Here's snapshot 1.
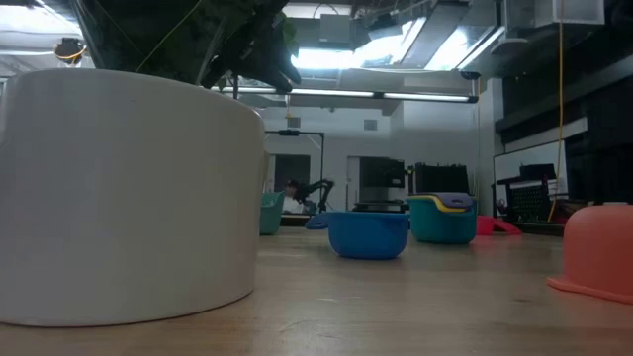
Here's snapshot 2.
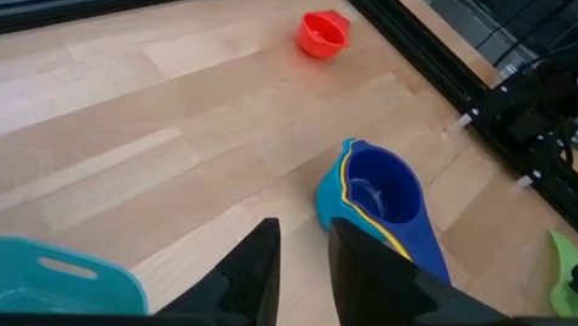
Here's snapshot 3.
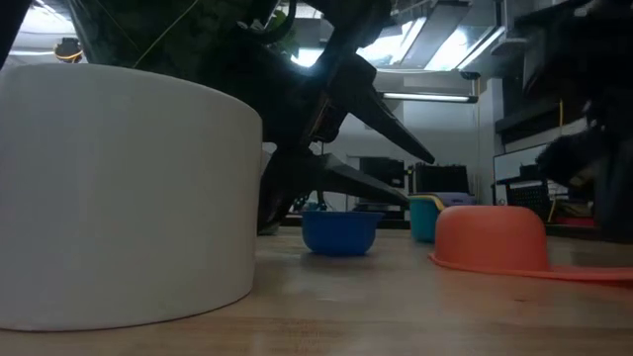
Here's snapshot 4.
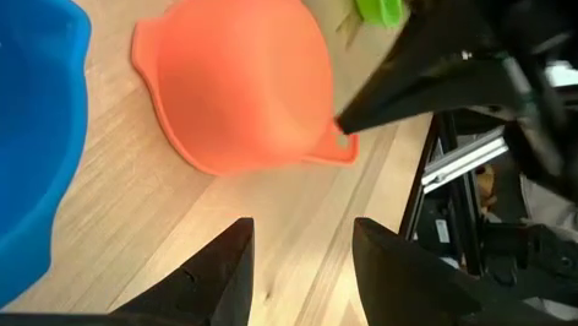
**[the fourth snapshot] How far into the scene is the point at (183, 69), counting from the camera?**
0.130 m

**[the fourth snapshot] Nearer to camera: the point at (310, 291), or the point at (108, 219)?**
the point at (108, 219)

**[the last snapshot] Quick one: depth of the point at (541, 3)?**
0.159 m

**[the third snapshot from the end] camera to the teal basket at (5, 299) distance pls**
0.229 m

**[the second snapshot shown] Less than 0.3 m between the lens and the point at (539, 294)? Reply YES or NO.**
NO

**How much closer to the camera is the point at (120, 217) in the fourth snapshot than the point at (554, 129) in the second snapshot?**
0.382 m

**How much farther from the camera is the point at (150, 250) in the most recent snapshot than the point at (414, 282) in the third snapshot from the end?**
0.062 m

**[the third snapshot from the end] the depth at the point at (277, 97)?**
0.432 m

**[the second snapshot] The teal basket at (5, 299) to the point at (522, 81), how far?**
0.570 m

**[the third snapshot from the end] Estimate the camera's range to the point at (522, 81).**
0.508 m

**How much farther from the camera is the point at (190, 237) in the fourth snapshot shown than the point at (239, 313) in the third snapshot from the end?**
0.091 m

